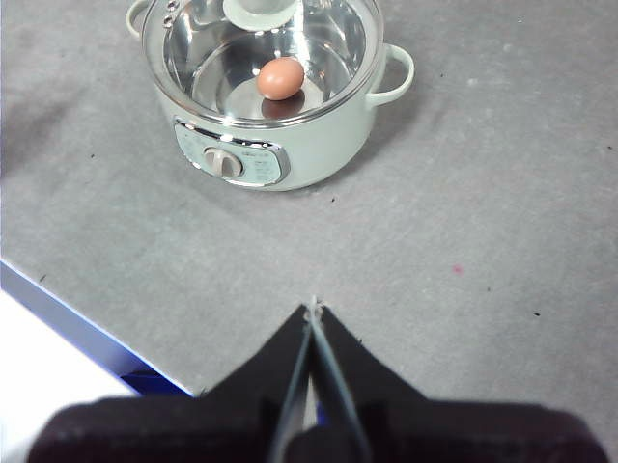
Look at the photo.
Could you check which is nearer to the camera, the spot at (x=446, y=446) or the spot at (x=65, y=287)?
Answer:
The spot at (x=446, y=446).
Find the distance between the spot at (x=274, y=315) and the camera. Answer in mm.
Answer:
~454mm.
Give a pixel on an egg, and its distance along the optical axis in mm. Answer N/A if you can't see it.
Answer:
(x=281, y=78), 479mm
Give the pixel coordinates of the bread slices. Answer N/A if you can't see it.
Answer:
N/A
